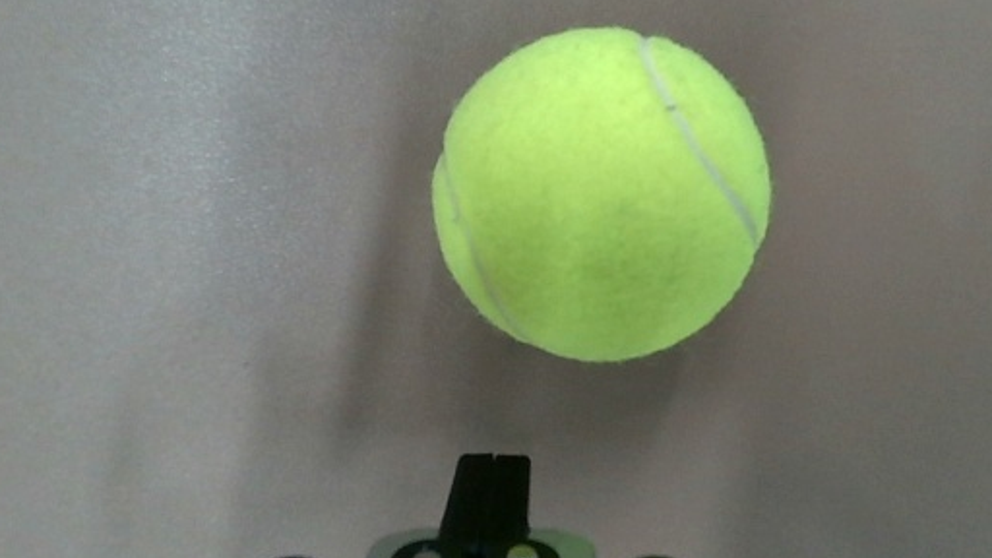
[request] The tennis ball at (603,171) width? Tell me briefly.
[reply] 5.9cm wide.
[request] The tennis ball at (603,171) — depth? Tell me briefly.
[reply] Estimated at 11.9cm.
